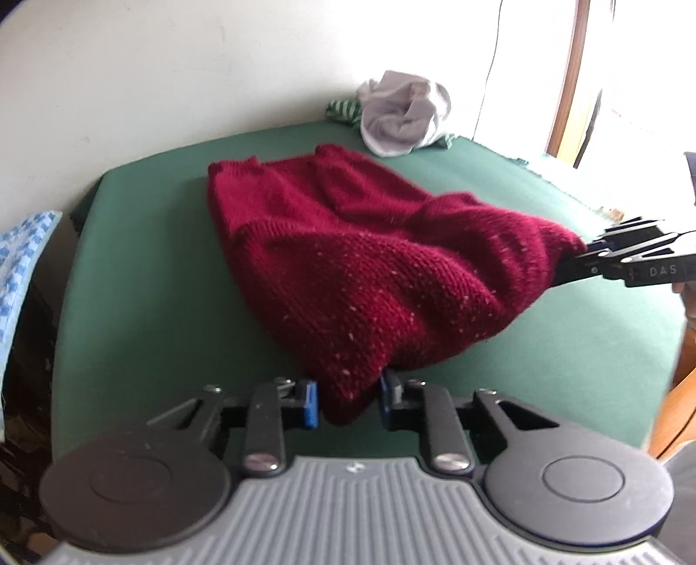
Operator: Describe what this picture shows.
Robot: Two grippers are holding a knitted garment over a covered table, with some crumpled cloth lying at the back near a wall.
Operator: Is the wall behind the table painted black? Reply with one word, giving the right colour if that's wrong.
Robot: White
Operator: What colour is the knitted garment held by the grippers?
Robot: Dark red
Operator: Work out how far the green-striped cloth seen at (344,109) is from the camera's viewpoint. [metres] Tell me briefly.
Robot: Close to 0.632 metres.
